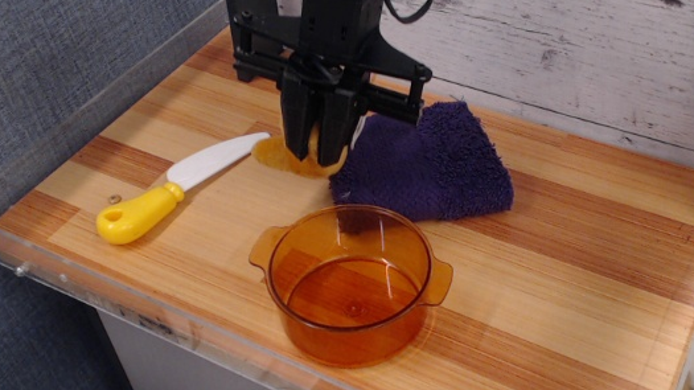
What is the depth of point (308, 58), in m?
0.40
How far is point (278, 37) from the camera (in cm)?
38.9
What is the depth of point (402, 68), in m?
0.39
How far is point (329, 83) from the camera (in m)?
0.40
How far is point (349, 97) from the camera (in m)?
0.39
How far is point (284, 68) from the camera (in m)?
0.40
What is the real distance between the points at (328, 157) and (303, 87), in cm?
4.2
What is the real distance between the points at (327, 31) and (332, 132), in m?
0.06
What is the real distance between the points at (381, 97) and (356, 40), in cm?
3.3
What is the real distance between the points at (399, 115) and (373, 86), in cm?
2.0
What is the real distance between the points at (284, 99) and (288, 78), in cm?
1.3
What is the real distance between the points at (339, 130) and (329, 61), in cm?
3.8
